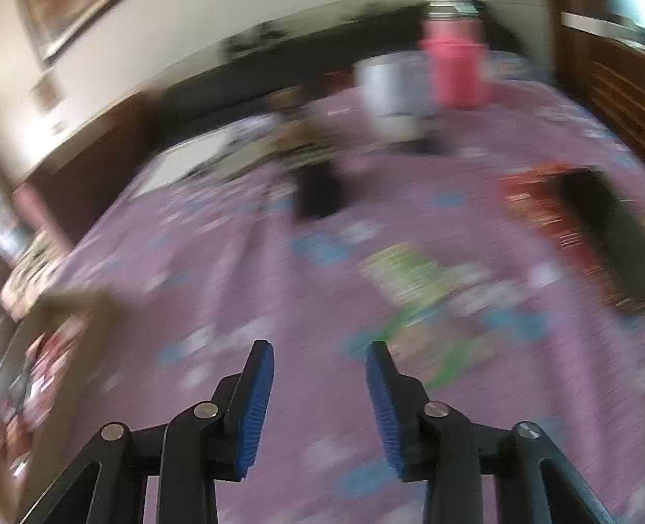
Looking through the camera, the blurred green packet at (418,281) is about 22.9cm away.
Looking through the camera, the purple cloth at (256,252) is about 30.2cm away.
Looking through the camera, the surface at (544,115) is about 33.5cm away.
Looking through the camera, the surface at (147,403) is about 21.5cm away.
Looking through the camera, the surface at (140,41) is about 134.0cm away.
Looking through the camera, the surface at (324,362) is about 20.7cm away.
